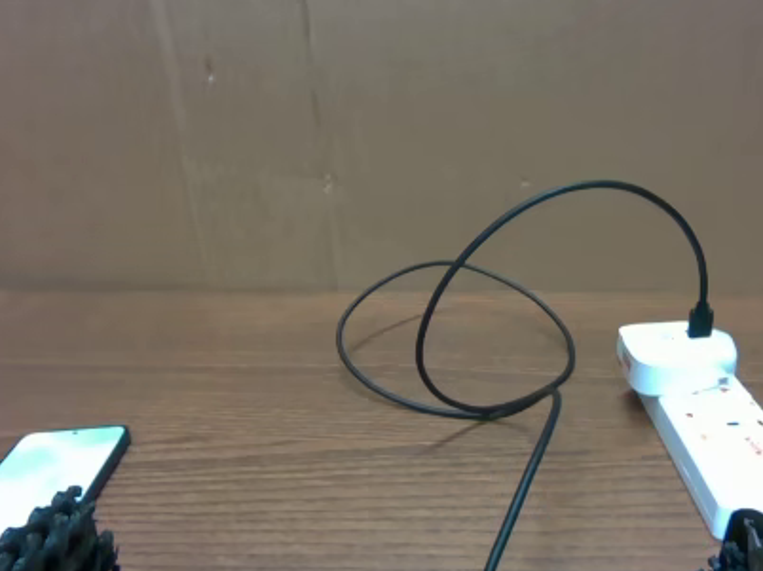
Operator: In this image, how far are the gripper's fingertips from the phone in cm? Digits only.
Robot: 39.2
